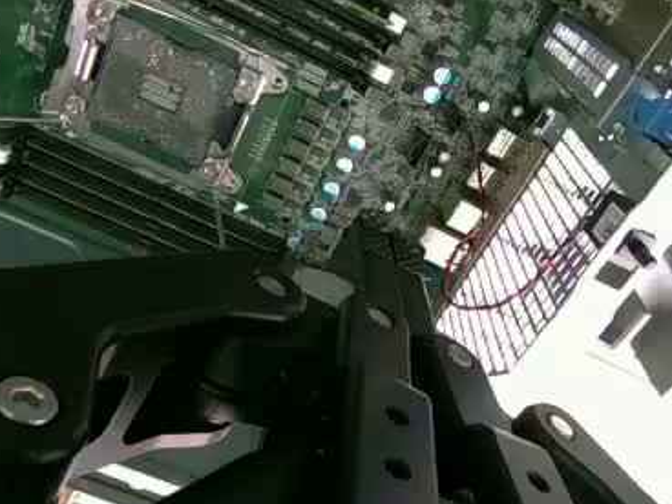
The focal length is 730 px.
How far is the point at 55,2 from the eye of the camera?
1.077 ft

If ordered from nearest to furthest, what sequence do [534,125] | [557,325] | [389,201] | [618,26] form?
[557,325], [618,26], [534,125], [389,201]

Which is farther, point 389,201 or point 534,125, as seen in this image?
point 389,201

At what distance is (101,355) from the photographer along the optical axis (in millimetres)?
83

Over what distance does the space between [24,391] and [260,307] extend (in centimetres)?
4.2

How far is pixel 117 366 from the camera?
9.1cm

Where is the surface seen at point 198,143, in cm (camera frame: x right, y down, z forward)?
(-6.6, -5.2, 35.2)

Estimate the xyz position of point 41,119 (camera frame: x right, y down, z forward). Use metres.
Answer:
(-0.142, -0.063, 0.351)

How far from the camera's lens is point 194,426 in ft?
0.343

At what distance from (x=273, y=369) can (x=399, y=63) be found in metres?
0.252

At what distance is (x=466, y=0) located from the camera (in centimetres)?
32.5

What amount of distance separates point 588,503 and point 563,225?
0.588 feet

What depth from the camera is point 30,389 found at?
0.237 feet

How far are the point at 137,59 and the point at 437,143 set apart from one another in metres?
0.144

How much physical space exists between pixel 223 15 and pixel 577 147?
162 mm

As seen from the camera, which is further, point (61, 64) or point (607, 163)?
point (61, 64)

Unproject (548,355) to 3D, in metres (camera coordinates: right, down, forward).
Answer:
(0.067, 0.033, 0.228)

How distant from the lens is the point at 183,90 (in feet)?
1.121

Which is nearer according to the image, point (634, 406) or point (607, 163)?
point (607, 163)

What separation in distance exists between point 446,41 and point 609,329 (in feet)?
0.560

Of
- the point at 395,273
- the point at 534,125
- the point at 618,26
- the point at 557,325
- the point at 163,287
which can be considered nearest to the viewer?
the point at 163,287

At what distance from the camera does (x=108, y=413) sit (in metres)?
0.093

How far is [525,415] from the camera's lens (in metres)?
0.117
